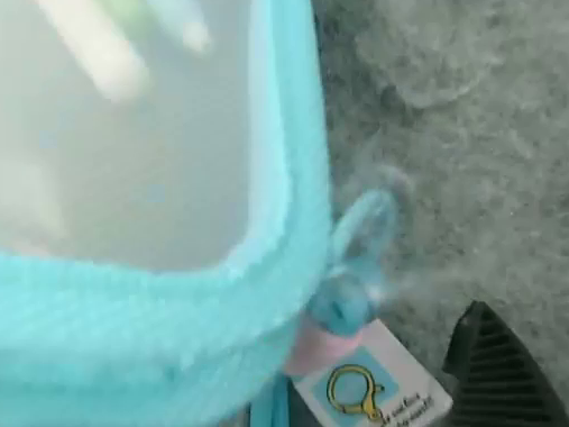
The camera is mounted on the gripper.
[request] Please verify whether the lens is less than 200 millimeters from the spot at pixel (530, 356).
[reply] Yes
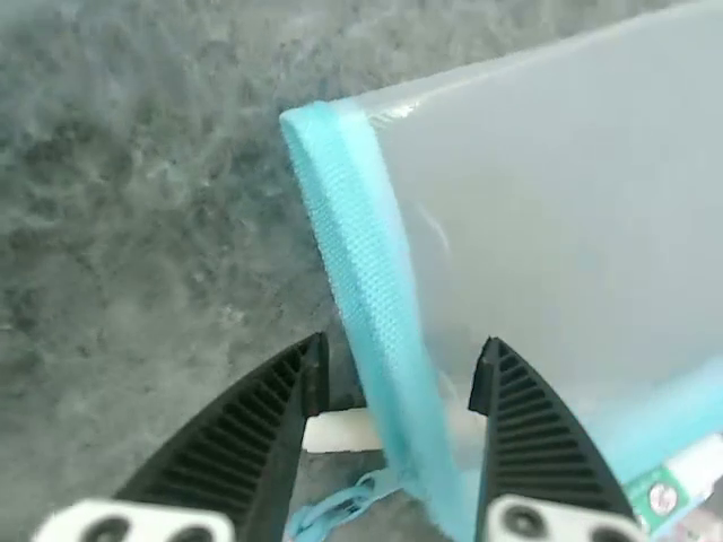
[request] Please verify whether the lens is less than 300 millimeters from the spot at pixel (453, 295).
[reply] Yes
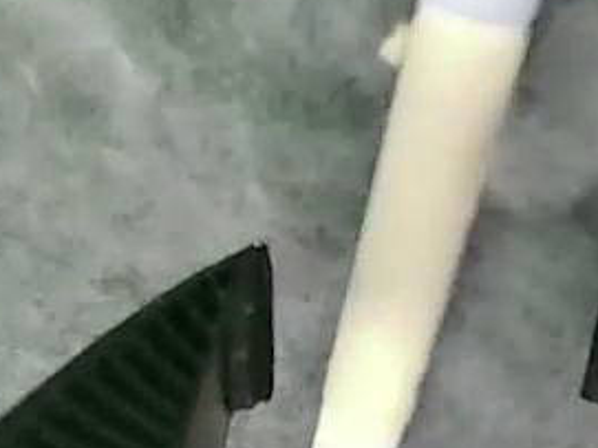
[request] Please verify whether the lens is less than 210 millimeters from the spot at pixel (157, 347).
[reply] Yes
